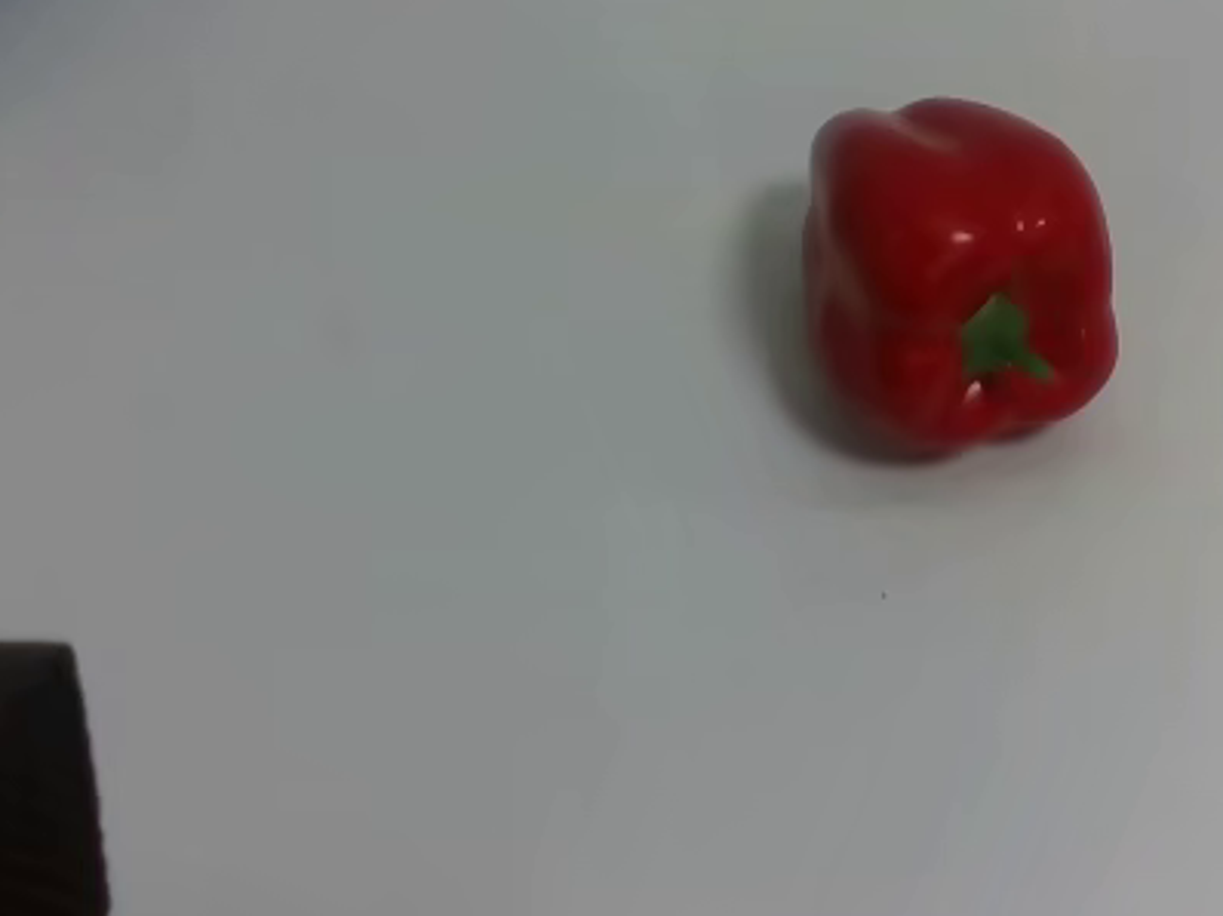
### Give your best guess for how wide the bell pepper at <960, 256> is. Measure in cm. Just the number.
7.3

